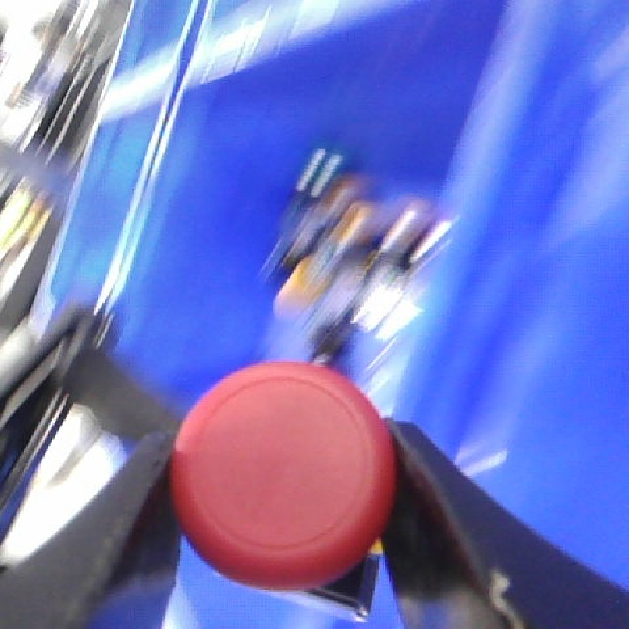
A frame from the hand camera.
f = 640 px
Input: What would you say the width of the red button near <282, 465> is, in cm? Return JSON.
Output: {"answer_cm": 3.5}
